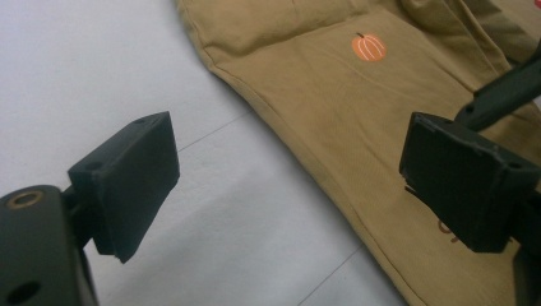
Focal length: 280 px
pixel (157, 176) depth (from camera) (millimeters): 86
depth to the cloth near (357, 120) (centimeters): 17
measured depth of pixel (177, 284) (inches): 5
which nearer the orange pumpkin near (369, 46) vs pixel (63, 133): pixel (63, 133)
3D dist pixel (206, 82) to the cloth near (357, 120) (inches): 4
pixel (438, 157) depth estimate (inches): 3
